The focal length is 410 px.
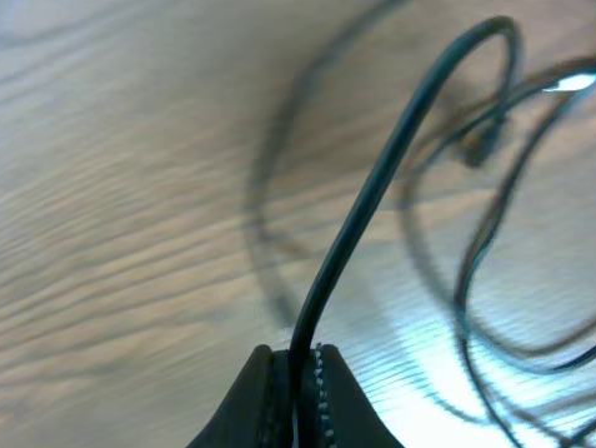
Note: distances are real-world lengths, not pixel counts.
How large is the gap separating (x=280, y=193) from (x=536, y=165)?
0.450ft

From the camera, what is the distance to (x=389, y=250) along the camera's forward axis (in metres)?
0.224

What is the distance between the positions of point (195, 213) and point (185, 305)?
0.057 m

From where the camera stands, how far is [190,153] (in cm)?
24.9

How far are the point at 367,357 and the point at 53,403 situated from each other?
0.210 metres

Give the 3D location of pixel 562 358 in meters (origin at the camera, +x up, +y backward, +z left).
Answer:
(-0.068, -0.205, -0.135)

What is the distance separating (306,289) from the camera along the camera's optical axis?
232mm

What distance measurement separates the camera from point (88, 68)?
265 millimetres

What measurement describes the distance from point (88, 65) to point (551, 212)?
292 millimetres

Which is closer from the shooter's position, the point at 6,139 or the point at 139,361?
the point at 139,361

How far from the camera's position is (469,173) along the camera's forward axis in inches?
8.50

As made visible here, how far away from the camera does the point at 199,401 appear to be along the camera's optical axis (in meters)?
0.245

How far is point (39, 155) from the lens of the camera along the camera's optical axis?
0.892 ft

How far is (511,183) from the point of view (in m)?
0.211

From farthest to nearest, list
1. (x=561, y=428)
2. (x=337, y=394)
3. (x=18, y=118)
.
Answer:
(x=18, y=118), (x=561, y=428), (x=337, y=394)

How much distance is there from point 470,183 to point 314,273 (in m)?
0.098

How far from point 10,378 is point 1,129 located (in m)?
0.171

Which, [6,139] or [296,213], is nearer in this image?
[296,213]

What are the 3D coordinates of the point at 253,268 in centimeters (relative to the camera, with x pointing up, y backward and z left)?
(-2.6, -23.9, 2.6)

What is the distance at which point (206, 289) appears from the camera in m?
0.245

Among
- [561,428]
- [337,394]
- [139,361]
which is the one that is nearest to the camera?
[337,394]

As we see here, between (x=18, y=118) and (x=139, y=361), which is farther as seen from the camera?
(x=18, y=118)

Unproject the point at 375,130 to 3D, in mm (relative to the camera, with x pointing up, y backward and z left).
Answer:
(52, -226, -43)
